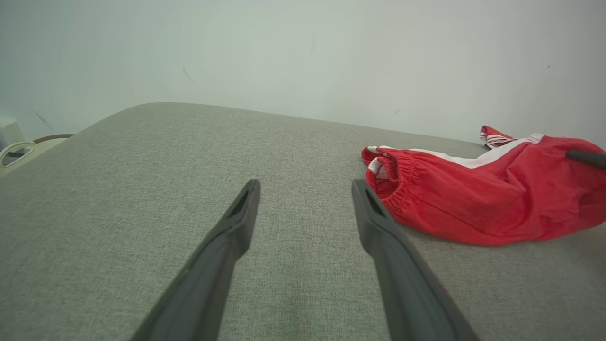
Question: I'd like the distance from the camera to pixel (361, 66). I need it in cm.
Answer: Pixel (361, 66) sits about 55.0 cm away.

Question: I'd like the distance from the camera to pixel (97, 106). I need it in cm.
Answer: Pixel (97, 106) sits about 57.9 cm away.

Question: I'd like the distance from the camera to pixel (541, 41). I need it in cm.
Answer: Pixel (541, 41) sits about 52.8 cm away.

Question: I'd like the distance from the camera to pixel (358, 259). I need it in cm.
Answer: Pixel (358, 259) sits about 18.8 cm away.

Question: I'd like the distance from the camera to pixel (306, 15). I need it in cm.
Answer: Pixel (306, 15) sits about 49.6 cm away.

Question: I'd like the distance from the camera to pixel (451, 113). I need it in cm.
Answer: Pixel (451, 113) sits about 61.4 cm away.

